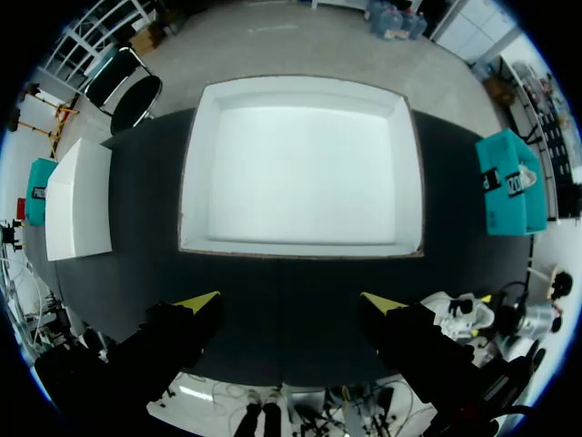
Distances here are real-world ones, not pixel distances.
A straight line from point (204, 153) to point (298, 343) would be 418 millimetres long.
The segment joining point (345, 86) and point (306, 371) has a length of 589 millimetres.
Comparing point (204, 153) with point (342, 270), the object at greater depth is point (342, 270).
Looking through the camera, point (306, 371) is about 348 millimetres away.
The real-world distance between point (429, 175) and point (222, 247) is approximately 451 millimetres.
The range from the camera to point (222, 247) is 271 millimetres.
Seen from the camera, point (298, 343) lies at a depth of 349 millimetres.
